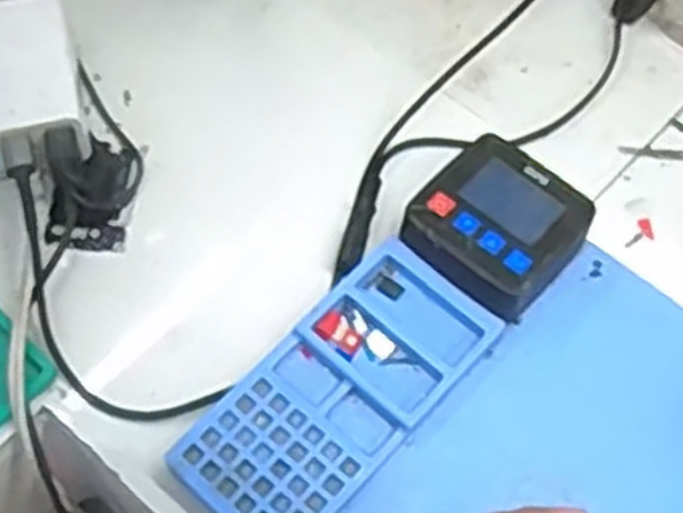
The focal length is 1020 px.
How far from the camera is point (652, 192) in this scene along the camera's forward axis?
1.726 ft

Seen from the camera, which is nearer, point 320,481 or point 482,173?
point 320,481

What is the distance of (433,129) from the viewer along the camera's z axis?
0.528 meters

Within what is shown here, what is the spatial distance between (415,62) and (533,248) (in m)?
0.157

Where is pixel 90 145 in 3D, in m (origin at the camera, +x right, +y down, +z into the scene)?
(-0.130, -0.057, 0.520)

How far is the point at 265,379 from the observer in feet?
1.473

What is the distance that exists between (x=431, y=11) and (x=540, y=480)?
27.5 centimetres

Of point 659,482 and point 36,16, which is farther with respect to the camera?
point 36,16

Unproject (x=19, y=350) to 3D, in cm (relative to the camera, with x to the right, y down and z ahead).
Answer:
(-14.4, 4.2, 45.2)

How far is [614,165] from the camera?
53.2 cm

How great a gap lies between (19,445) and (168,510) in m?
0.075

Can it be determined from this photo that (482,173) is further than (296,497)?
Yes

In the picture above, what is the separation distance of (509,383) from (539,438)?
2.7 cm

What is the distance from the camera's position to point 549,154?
0.530 m

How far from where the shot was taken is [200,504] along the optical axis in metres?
0.428

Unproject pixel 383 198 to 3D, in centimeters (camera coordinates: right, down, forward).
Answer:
(2.1, -2.9, 51.6)

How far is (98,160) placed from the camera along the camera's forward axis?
51.8cm

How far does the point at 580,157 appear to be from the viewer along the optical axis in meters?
0.532

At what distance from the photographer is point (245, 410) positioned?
1.449 feet

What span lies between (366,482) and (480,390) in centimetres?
6.8

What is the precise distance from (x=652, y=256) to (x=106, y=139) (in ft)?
0.935
